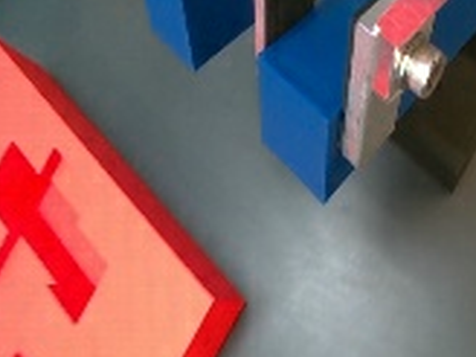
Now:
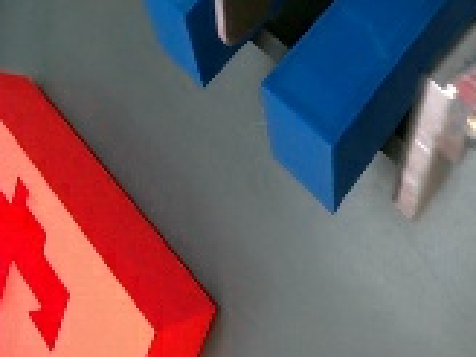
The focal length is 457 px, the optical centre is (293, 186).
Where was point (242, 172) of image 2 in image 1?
[282, 182]
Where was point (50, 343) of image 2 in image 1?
[74, 316]
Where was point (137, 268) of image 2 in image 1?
[182, 249]
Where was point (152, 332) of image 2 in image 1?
[210, 301]
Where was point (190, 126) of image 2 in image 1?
[230, 136]
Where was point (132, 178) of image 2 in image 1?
[157, 177]
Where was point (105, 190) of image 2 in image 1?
[135, 181]
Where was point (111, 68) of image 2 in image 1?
[146, 73]
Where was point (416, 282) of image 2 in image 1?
[441, 283]
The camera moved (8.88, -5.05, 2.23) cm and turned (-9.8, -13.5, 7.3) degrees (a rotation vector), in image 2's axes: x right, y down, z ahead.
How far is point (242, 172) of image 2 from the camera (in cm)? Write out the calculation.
In image 1: (282, 182)
Lens distortion: small
Without the rotation = (282, 182) rotated by (9.8, 13.5, -7.3) degrees = (386, 96)
Parallax in x = 386 - 242 = 144 px
Pixels from centre = 386 - 293 = 93 px
Depth = (focal length * move right - pixels from centre * move ahead) / parallax = (457 * 8.88 - 93 * 2.23) / 144 = (4058.16 - 207.39) / 144 = 3850.77 / 144 = 26.7 cm
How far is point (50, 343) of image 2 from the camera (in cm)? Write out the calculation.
In image 1: (74, 316)
Lens distortion: small, but non-square pixels can throw off triangulation
Depth by eye ≈ 27.7 cm
